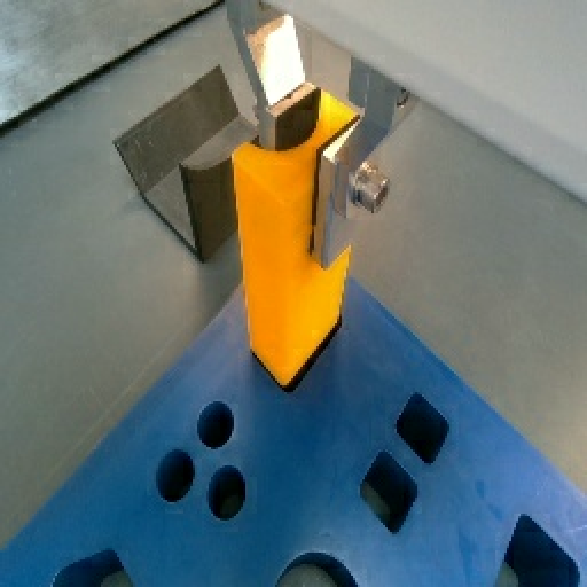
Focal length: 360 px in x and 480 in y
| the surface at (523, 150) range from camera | 64 millimeters |
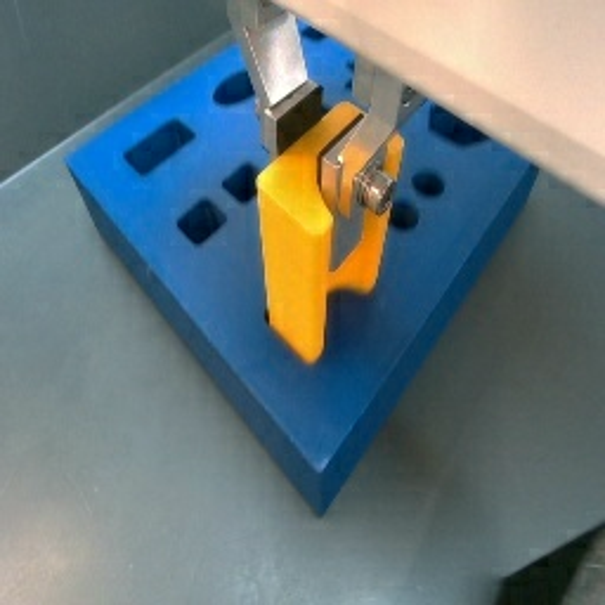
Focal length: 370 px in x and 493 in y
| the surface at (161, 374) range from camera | 217 millimeters |
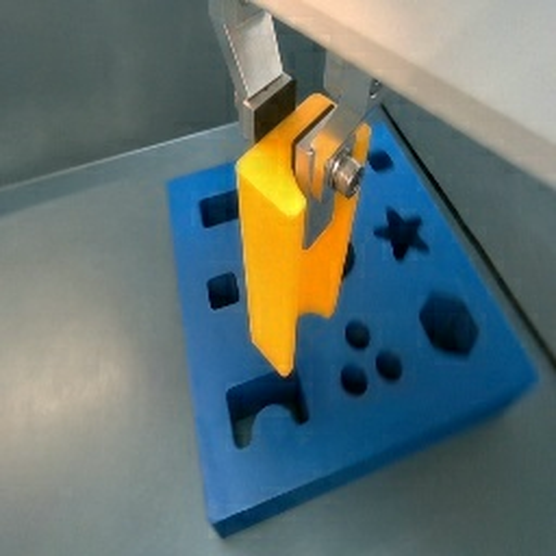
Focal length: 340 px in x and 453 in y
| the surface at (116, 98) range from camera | 386 millimeters |
